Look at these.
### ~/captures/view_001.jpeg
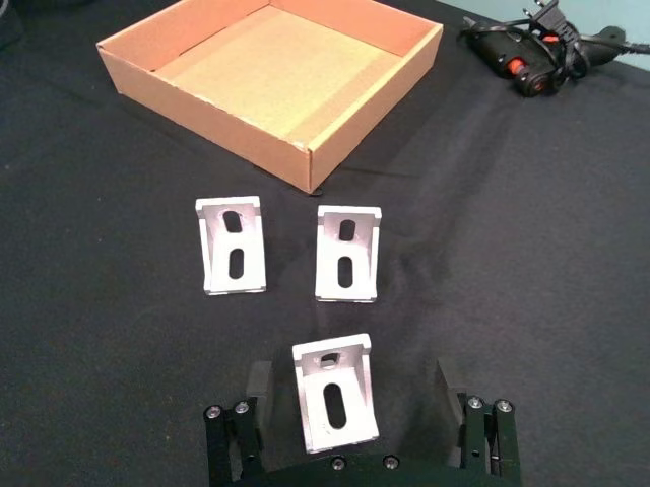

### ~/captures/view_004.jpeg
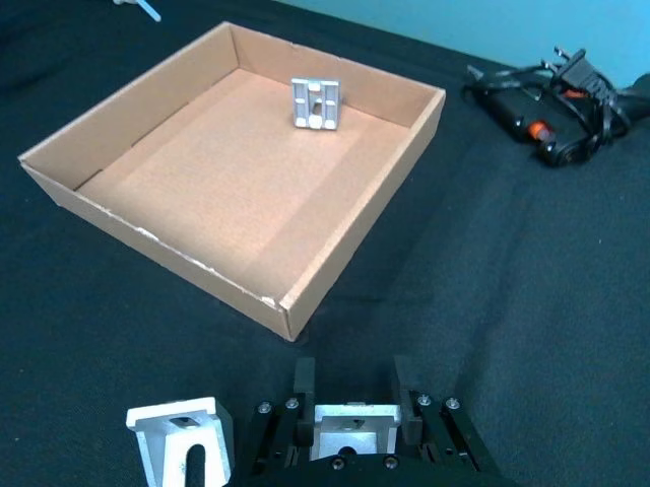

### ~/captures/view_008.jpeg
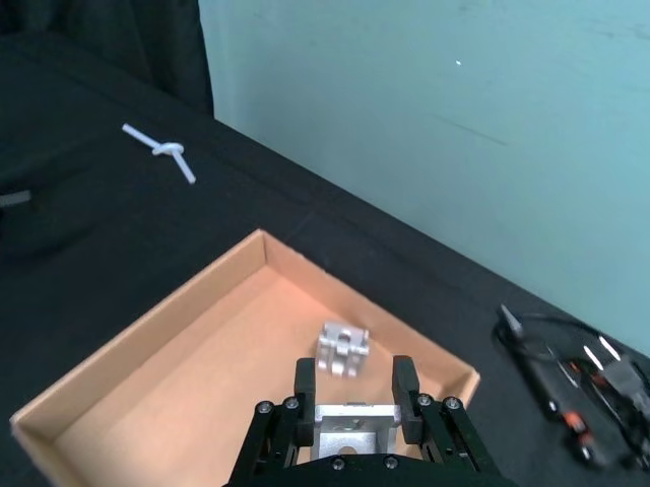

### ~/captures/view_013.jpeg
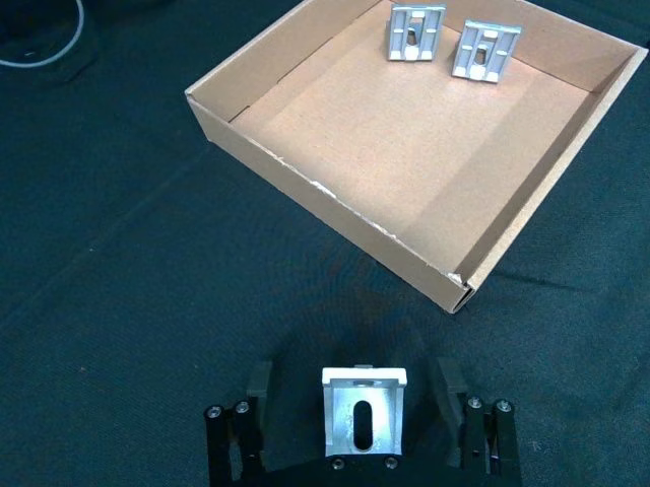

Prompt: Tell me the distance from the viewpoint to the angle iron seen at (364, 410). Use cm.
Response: 19.5 cm.

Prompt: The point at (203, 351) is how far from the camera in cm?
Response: 21.5 cm.

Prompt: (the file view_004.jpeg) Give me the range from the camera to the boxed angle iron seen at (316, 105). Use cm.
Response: 30.0 cm.

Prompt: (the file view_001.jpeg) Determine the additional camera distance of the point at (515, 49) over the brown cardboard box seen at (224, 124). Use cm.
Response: 8.4 cm.

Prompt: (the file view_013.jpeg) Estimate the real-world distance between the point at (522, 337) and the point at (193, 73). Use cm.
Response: 29.2 cm.

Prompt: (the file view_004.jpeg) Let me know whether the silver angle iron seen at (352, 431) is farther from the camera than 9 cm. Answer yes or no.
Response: Yes.

